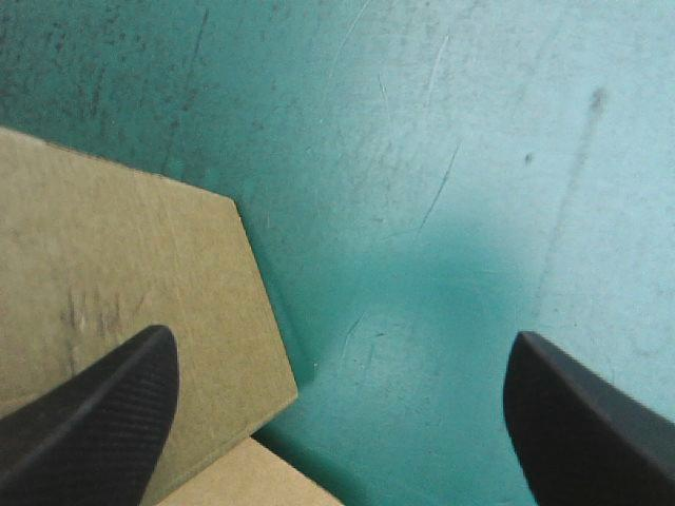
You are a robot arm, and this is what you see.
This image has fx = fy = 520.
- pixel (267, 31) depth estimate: 10.4 inches
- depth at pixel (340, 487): 10.2 inches
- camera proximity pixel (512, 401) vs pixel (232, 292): Pixel (512, 401)
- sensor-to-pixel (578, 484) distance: 3.6 inches
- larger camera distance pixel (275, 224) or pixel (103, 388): Pixel (275, 224)
